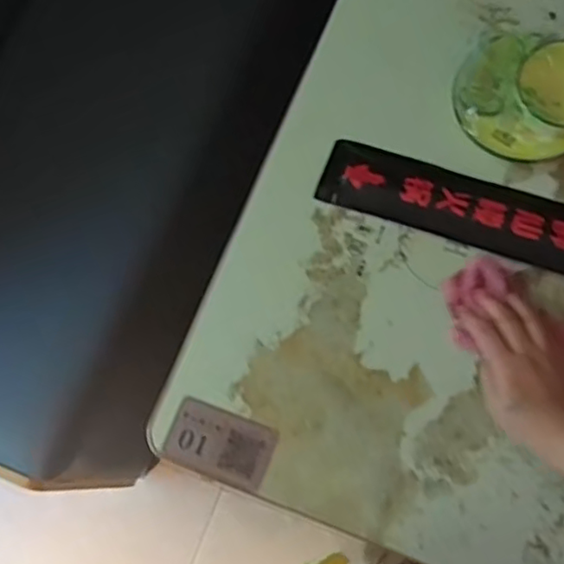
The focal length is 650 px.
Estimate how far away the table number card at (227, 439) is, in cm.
60.8
